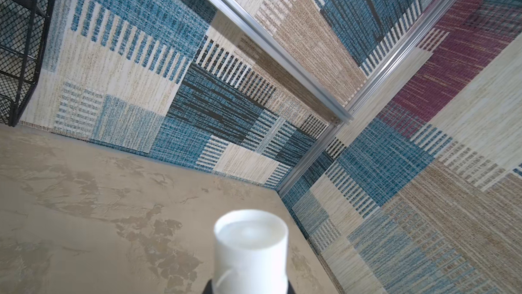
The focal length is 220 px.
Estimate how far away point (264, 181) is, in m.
0.879
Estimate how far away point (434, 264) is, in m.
0.554
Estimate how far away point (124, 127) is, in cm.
51.7
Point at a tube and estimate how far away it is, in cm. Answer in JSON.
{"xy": [250, 249], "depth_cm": 6.0}
